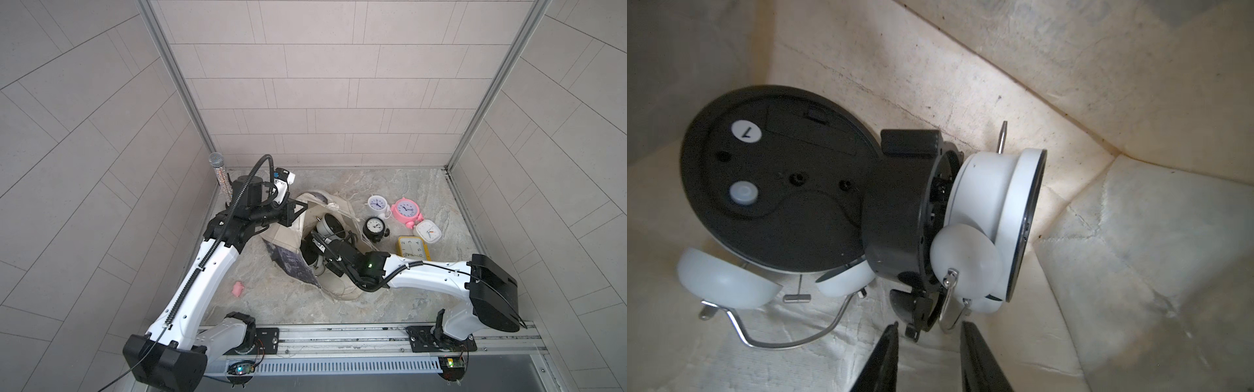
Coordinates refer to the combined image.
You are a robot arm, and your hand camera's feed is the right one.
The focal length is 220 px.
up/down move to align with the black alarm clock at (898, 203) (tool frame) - Up: 3 centimeters.
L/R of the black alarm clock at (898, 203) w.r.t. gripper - Left.
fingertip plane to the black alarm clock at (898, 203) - 5 centimeters.
